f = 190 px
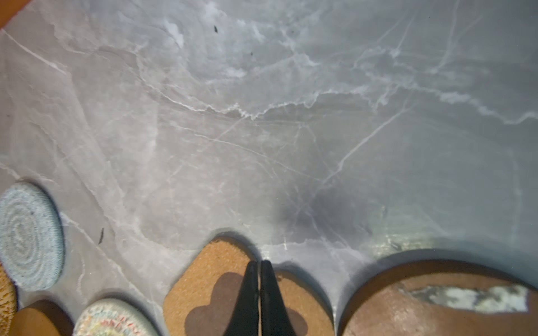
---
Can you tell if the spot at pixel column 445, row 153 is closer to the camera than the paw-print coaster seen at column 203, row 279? Yes
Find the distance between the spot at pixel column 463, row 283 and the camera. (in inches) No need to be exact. 3 inches
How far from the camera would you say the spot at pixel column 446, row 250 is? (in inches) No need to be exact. 4 inches
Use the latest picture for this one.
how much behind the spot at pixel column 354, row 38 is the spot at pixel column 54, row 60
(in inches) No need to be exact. 3 inches
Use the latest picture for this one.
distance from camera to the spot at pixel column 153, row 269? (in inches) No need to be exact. 6 inches
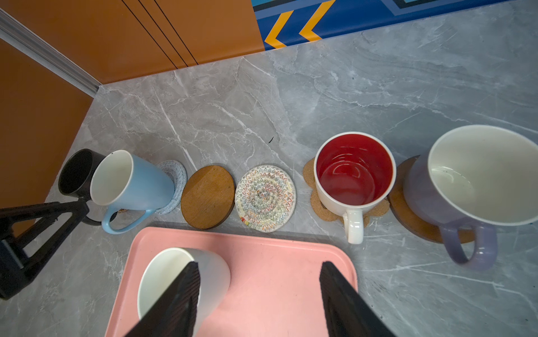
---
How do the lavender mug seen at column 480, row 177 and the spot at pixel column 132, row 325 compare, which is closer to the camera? The lavender mug seen at column 480, row 177
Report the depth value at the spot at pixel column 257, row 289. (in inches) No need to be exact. 11 inches
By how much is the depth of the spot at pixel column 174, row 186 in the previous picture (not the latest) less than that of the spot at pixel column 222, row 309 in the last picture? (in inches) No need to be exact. 5 inches
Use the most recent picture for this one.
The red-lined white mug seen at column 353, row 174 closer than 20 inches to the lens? Yes
